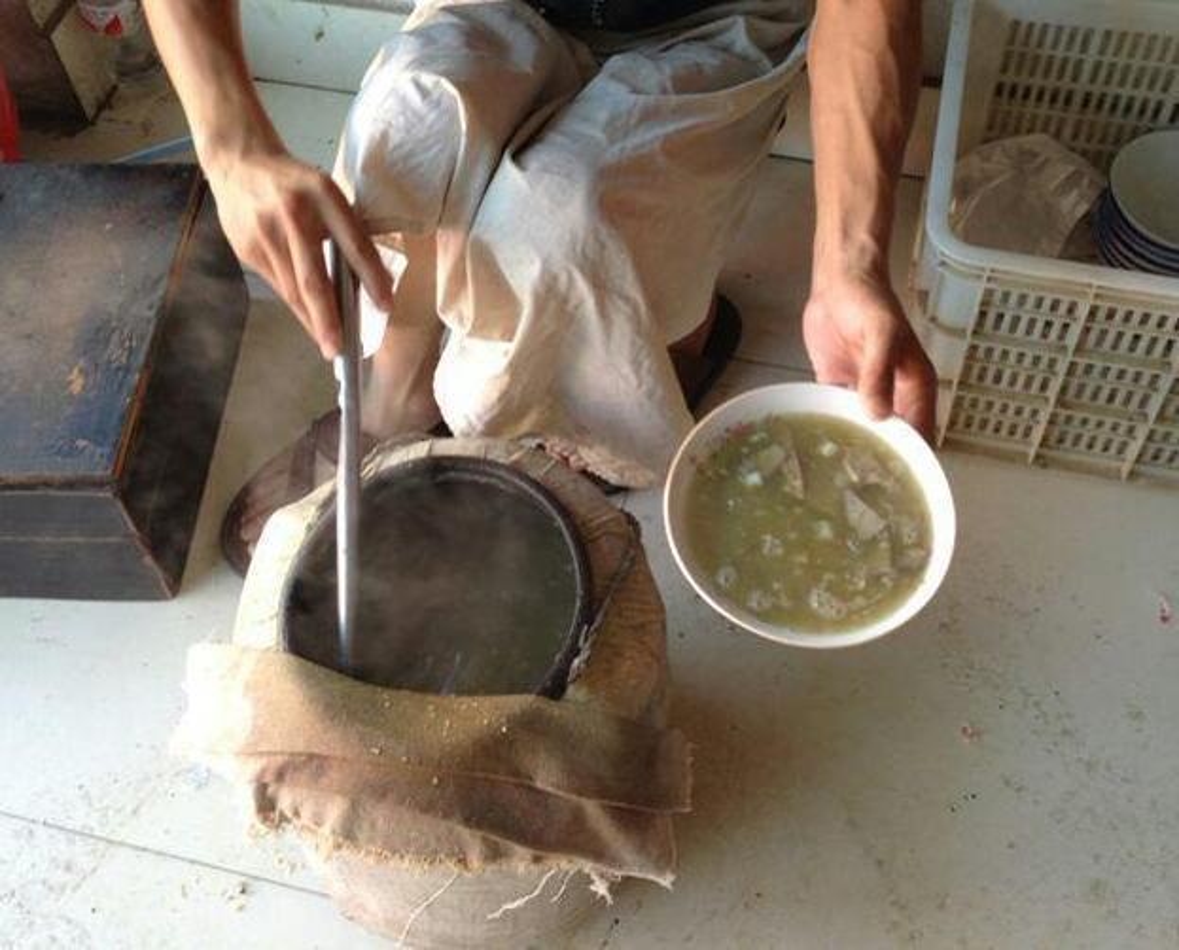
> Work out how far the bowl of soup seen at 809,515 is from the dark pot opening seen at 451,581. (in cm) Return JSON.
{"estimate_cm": 22.9}
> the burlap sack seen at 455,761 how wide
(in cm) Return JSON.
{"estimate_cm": 29.5}
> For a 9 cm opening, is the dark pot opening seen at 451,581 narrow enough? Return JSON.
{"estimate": false}
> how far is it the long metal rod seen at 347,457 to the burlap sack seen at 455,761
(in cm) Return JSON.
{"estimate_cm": 19.9}
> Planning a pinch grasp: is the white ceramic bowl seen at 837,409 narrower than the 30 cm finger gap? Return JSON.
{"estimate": true}
